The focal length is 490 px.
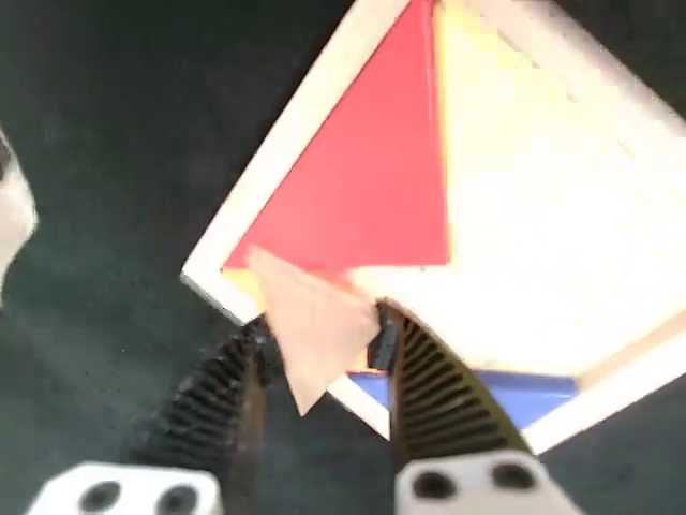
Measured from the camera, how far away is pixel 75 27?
13.2 cm

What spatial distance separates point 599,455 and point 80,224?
0.620 ft

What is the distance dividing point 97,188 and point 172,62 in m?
0.050

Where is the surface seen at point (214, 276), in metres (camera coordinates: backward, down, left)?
(-0.155, 0.008, 0.039)

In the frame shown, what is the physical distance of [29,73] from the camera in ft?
0.461

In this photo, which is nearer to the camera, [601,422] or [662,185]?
[662,185]

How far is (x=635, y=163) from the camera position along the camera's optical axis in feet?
0.364

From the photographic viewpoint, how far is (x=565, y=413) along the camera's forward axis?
14.8cm

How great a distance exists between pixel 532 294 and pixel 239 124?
3.68 inches

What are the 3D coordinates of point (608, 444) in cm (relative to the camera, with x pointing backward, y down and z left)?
(-16.0, 6.4, -8.9)

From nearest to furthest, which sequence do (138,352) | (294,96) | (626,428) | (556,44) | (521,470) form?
1. (521,470)
2. (556,44)
3. (294,96)
4. (626,428)
5. (138,352)

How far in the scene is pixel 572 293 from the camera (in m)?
0.132

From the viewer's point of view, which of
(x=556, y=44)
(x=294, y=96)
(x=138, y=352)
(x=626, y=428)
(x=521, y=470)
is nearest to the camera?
(x=521, y=470)

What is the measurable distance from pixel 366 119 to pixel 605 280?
7.5 centimetres

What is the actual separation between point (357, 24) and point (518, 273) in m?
0.076

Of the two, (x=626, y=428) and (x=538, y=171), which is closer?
(x=538, y=171)

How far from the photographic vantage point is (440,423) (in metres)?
0.089

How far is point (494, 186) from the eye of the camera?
0.398 ft

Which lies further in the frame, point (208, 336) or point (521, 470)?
point (208, 336)

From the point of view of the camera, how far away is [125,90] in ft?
0.449

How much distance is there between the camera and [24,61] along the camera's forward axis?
0.139 m

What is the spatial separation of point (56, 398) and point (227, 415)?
156mm

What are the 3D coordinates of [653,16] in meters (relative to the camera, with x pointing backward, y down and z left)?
(-0.103, -0.050, -0.067)
